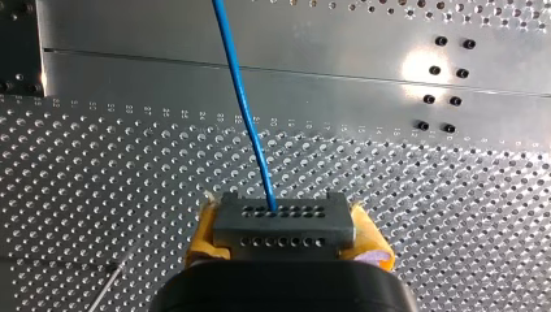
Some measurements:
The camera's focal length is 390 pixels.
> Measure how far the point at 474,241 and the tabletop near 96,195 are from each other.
46.4 centimetres
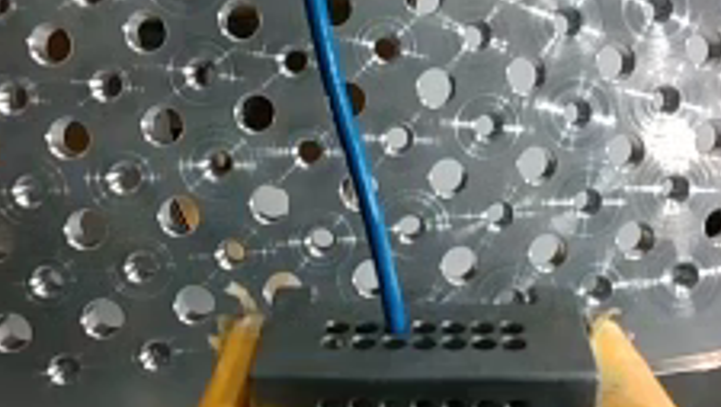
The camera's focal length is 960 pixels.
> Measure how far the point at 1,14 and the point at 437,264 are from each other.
10.7 centimetres
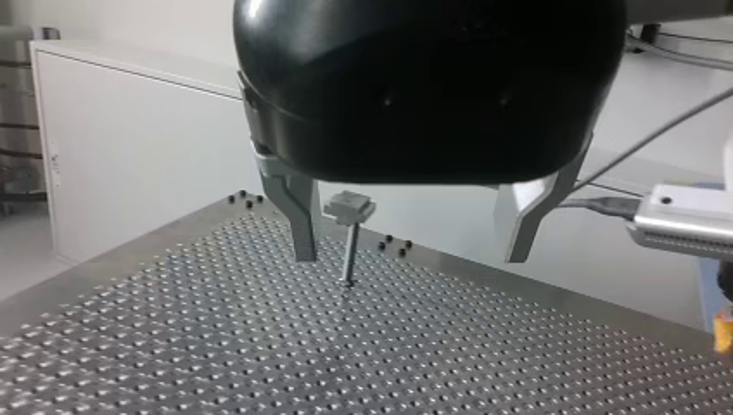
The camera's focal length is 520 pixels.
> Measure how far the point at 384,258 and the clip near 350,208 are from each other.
17.2 centimetres
